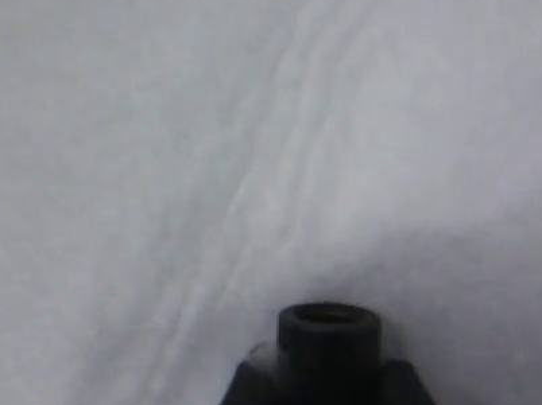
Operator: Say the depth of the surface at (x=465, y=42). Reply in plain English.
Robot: Depth: 10.8 centimetres.
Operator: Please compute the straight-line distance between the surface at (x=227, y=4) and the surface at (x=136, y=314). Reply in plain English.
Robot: The distance is about 5.7 centimetres.
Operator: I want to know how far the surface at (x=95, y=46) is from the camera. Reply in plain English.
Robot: Maybe 11.6 centimetres.
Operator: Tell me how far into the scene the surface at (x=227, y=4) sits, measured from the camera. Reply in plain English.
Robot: Estimated at 11.3 centimetres.
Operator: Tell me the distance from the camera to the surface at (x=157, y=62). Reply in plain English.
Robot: Depth: 11.5 centimetres.
